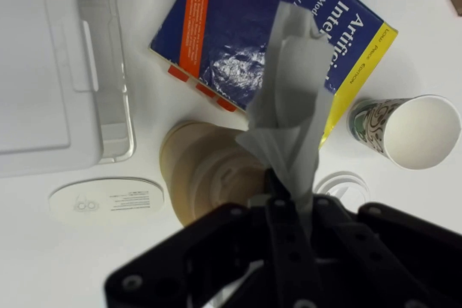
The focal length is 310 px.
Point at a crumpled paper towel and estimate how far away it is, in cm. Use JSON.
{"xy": [290, 90], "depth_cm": 14.6}
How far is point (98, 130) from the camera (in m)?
0.29
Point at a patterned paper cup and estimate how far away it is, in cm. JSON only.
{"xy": [423, 133], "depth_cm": 35.5}
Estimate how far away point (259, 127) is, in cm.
15.6
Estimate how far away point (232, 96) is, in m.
0.37
